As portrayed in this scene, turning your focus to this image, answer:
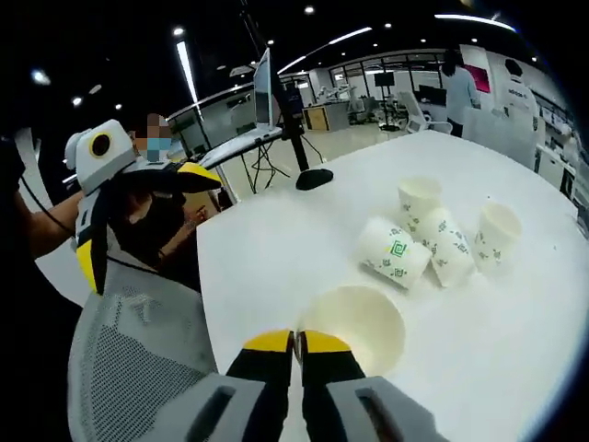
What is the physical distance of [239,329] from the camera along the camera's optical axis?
235mm

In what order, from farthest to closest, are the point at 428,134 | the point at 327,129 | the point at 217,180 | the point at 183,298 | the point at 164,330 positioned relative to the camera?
the point at 327,129
the point at 428,134
the point at 183,298
the point at 164,330
the point at 217,180

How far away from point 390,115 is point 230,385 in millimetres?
5576

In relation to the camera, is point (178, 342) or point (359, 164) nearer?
point (178, 342)

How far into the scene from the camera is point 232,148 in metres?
0.482

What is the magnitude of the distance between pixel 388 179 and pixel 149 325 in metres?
0.571

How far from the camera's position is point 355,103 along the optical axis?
4180 millimetres

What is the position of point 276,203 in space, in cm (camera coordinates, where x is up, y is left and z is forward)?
(7.9, 4.5, 47.3)

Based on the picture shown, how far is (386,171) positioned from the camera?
47.1cm

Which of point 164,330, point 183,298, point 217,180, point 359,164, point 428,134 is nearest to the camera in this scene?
point 217,180

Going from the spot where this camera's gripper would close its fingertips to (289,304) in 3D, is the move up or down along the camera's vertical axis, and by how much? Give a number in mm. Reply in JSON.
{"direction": "down", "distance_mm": 36}

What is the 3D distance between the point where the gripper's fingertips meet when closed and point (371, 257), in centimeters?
13.1

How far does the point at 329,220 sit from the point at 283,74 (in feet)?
20.977

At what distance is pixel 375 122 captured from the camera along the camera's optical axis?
14.196 ft

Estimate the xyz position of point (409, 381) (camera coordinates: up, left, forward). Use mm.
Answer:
(-149, -117, 130)

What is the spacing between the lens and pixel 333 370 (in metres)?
0.065

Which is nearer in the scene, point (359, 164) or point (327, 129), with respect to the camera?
point (359, 164)

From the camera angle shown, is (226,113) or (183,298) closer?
(183,298)

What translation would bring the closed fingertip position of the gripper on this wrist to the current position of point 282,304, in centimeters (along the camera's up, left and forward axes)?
(-3.7, 2.8, 12.4)

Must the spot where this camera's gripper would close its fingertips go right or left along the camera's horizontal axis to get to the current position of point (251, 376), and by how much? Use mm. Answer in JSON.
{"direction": "left", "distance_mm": 28}

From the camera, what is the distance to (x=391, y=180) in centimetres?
42.8

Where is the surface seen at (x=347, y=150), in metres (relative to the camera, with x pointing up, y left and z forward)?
(1.422, -0.871, 2.916)

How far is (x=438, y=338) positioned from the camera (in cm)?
15.1

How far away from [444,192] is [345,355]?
0.443 m

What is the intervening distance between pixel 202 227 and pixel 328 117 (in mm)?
4671

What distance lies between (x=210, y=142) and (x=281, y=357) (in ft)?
21.260

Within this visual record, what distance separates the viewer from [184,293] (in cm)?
27.9
